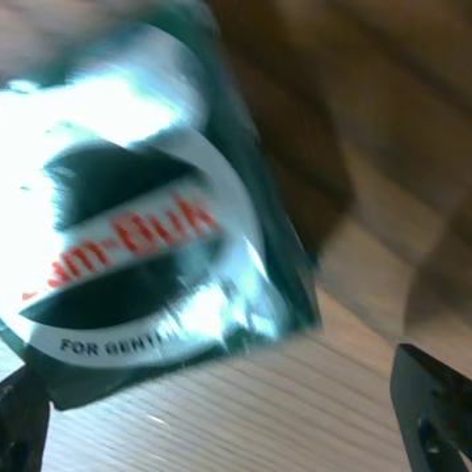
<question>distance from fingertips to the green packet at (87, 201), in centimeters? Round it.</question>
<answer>5</answer>
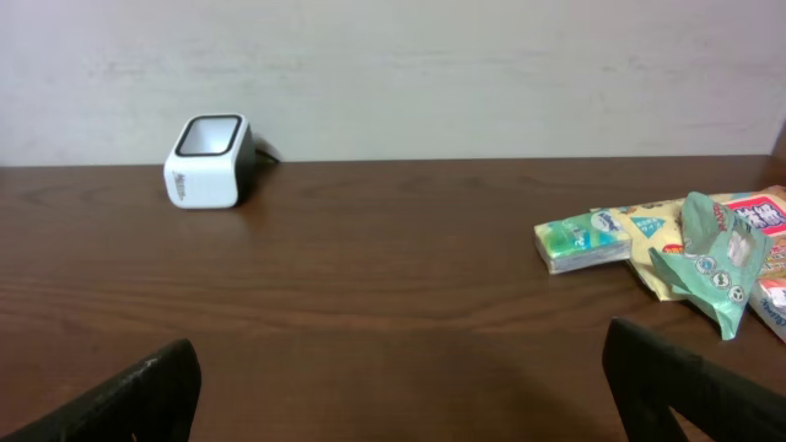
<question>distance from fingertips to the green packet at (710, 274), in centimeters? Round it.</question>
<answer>34</answer>
